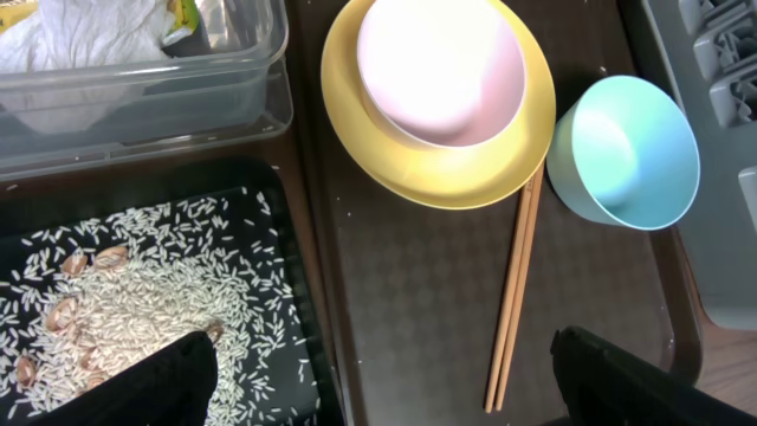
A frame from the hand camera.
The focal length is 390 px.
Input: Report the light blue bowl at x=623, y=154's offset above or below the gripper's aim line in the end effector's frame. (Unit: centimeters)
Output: 2.7 centimeters down
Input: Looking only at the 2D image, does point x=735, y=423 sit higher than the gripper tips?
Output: no
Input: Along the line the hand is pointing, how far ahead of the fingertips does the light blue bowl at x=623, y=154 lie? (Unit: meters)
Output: about 0.251 meters
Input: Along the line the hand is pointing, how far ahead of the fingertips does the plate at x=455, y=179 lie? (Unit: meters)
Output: about 0.205 meters
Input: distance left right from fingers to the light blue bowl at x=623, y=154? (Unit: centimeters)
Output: 21.2 centimeters right
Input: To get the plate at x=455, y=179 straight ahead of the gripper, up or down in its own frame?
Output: down
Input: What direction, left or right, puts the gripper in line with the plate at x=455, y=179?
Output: right
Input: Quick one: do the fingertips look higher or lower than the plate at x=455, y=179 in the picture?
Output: lower
